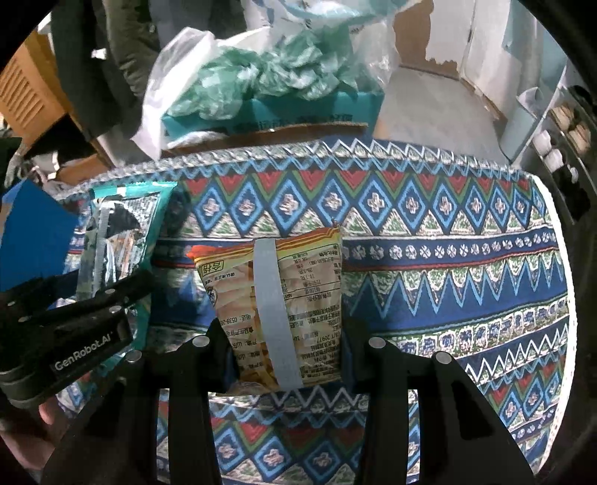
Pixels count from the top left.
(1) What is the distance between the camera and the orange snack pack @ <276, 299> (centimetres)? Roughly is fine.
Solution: 8 centimetres
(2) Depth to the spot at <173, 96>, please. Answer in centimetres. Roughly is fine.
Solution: 28 centimetres
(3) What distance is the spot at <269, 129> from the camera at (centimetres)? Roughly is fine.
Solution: 32 centimetres
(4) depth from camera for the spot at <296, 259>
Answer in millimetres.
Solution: 87 millimetres
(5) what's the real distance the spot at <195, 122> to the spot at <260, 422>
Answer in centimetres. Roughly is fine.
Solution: 36 centimetres
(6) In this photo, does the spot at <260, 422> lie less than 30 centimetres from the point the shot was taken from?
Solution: Yes
